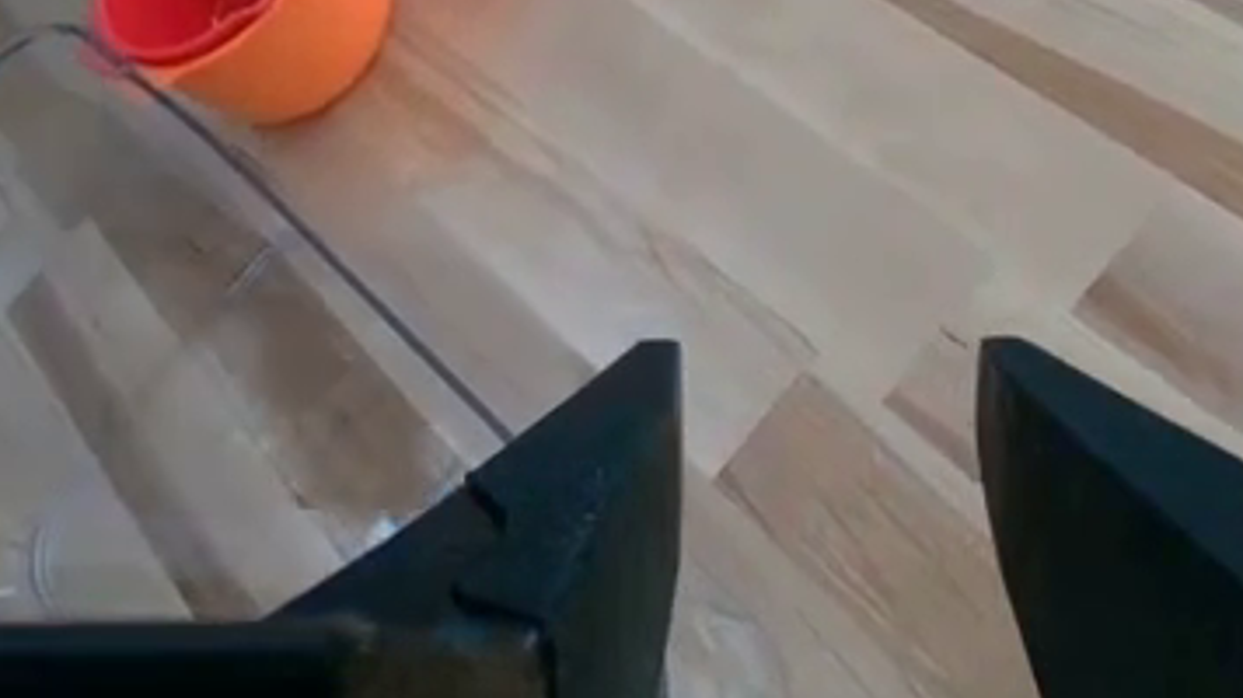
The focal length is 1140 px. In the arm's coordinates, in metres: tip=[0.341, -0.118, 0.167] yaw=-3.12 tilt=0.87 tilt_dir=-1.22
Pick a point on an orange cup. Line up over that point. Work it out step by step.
Orange cup: pixel (315, 33)
Where the gripper would land: (1064, 589)
Error right in the image ≈ -0.205 m
Error up in the image ≈ 0.171 m
Image right, in the arm's axes = (cos(yaw), sin(yaw)) = (cos(-3.12), sin(-3.12)) = (-1.000, -0.022)
Image up, in the arm's axes = (-sin(yaw), cos(yaw)) = (0.022, -1.000)
Move = error right × image right + error up × image up = -0.205 × (-1.000, -0.022) + 0.171 × (0.022, -1.000) = (0.209, -0.166) m
Target = tip + move = (0.341, -0.118) + (0.209, -0.166) = (0.550, -0.284) m
Distance to move = √(0.209² + (-0.166)²) = 0.267 m
Already lined up (within 0.02 m)? 0.267 ≥ 0.02, so no
